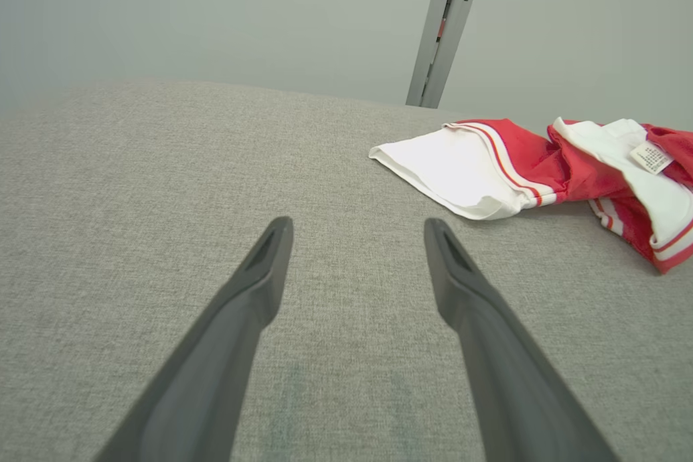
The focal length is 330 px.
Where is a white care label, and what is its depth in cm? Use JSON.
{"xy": [650, 156], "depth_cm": 25.1}
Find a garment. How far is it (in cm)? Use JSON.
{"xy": [483, 166], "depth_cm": 27.8}
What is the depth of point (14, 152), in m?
0.244
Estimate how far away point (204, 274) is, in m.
0.180
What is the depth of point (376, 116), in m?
0.369
